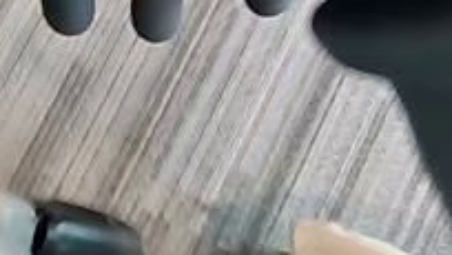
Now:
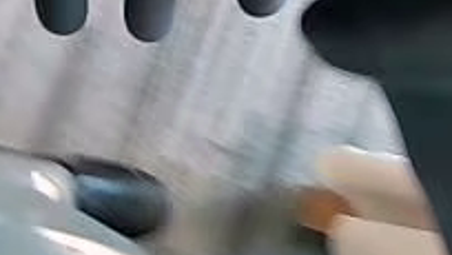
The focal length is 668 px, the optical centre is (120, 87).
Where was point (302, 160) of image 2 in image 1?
[282, 227]
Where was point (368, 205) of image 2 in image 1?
out of view
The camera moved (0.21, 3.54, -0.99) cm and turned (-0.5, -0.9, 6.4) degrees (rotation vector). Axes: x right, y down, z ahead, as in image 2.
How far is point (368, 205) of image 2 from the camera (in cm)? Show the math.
Match in image 1: out of view, so can't triangulate
Depth ≈ 55.2 cm
